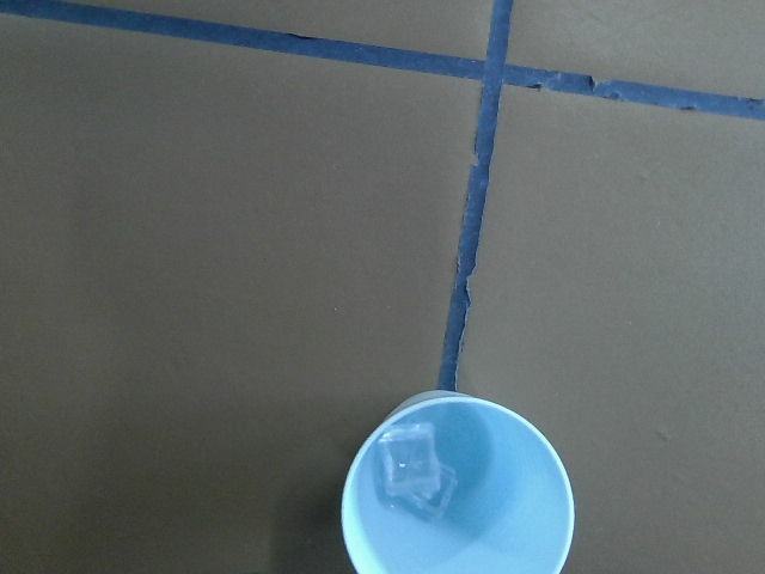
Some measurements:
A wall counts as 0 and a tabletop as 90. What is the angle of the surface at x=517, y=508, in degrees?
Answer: 8 deg
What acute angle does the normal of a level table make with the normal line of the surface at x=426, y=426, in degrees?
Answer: 7 deg
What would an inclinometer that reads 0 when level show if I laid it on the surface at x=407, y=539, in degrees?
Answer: 82 deg
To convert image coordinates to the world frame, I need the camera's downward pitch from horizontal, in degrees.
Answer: 88 deg
